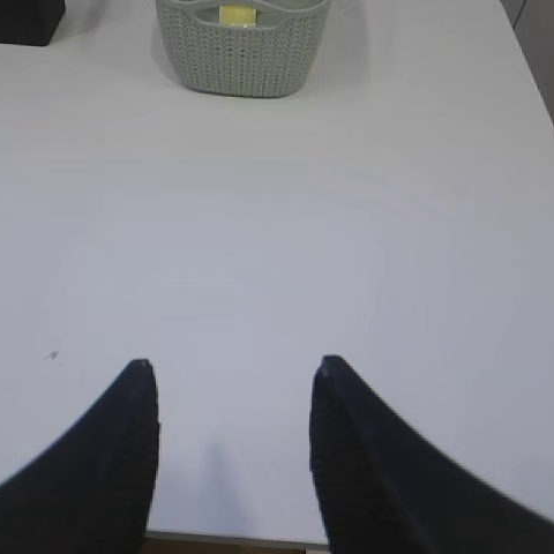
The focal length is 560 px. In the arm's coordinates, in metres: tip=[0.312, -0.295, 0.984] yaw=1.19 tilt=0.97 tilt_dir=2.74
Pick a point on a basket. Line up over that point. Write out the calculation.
Basket: pixel (244, 49)
Going straight down, the gripper lands at: (214, 512)
Gap right in the picture ~ 0.025 m
Gap up in the picture ~ 0.355 m
Picture right, in the arm's axes = (cos(yaw), sin(yaw)) = (cos(1.19), sin(1.19)) = (0.372, 0.928)
Picture up, in the arm's axes = (-sin(yaw), cos(yaw)) = (-0.928, 0.372)
Move = gap right * picture right + gap up * picture up = 0.025 * (0.372, 0.928) + 0.355 * (-0.928, 0.372) = (-0.320, 0.155) m
Target = tip + move = (0.312, -0.295) + (-0.320, 0.155) = (-0.008, -0.140) m
Length of the move = sqrt((-0.320)**2 + 0.155**2) = 0.356 m
Lined up before moving (within 0.02 m)? 0.356 >= 0.02, so no
